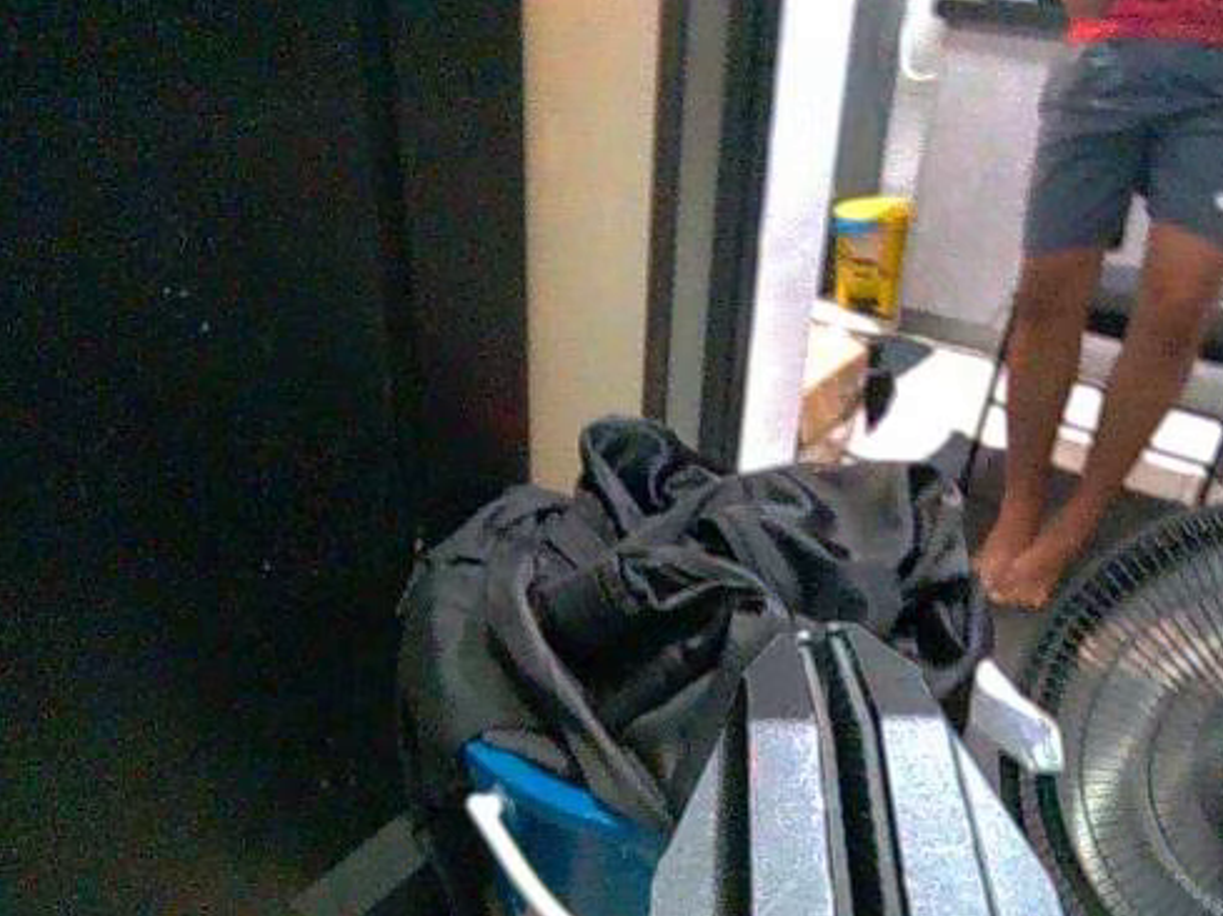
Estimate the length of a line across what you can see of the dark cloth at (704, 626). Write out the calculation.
True size ≈ 31.4 cm
Edges: (403, 617), (988, 636)
Size in the image = sqrt((988 - 403)^2 + (636 - 617)^2) = 585 px
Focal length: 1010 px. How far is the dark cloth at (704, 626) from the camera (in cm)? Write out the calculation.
Depth = focal length * true size / size in the image = 1010 * 31.4 / 585 = 54.2 cm
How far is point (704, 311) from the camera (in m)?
1.36
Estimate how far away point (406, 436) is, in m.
0.59
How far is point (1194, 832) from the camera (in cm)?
58.2
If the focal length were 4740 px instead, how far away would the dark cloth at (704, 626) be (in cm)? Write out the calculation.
Depth = focal length * true size / size in the image = 4740 * 31.4 / 585 = 254.4 cm
